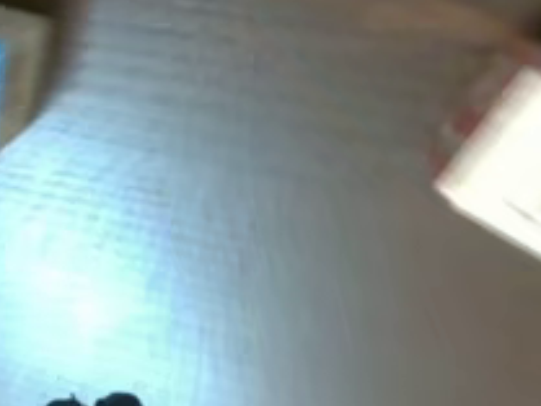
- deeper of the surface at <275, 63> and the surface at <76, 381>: surface at <76, 381>
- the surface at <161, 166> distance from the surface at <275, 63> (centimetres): 3.8
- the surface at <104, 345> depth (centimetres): 23.0
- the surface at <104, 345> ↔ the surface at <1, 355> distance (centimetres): 3.3
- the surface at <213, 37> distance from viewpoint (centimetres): 19.6
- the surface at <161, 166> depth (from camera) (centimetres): 21.0
